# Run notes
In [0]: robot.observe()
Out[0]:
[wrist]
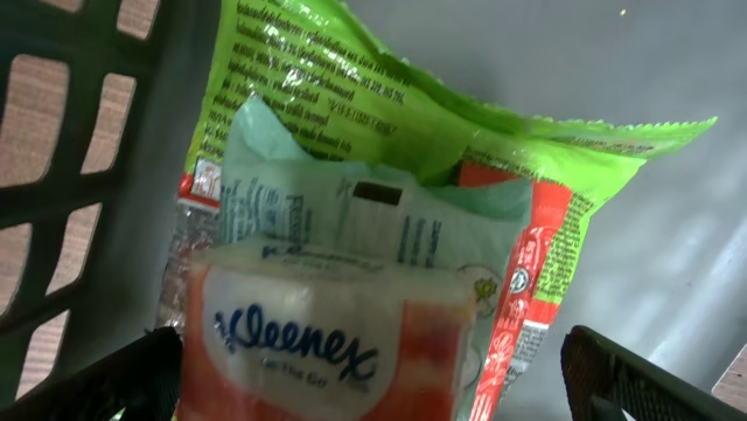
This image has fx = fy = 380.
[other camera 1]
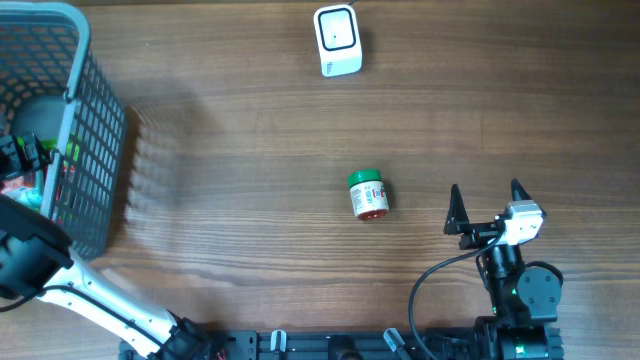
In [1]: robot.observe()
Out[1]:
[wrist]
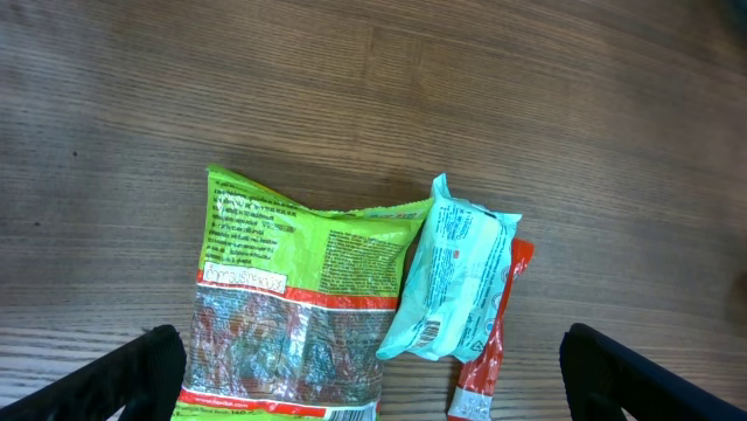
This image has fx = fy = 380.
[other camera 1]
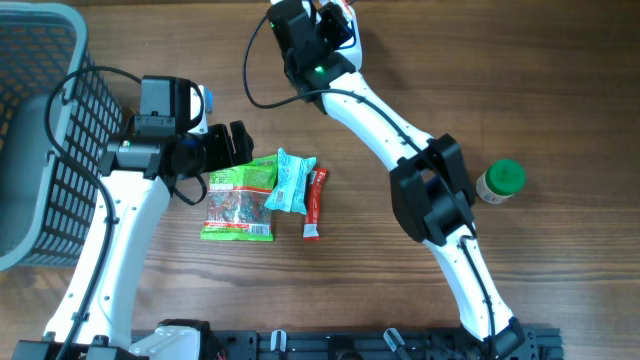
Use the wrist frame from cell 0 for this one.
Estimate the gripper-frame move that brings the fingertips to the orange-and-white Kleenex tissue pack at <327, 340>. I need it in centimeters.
Shift 0.7 centimeters to the left, 2.3 centimeters up and 2.2 centimeters back.
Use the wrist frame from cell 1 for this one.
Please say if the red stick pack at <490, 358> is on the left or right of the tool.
Looks like right.
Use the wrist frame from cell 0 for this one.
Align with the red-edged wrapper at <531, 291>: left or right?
Confirmed: right.
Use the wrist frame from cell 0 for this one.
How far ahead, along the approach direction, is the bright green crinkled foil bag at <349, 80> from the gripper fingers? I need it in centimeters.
That'd be 3.0 centimeters.
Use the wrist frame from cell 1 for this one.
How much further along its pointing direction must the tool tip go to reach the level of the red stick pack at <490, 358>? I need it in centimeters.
Approx. 13.5 centimeters.
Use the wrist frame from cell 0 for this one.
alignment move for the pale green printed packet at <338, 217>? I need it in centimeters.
0.7 centimeters to the left and 3.5 centimeters up should do it.
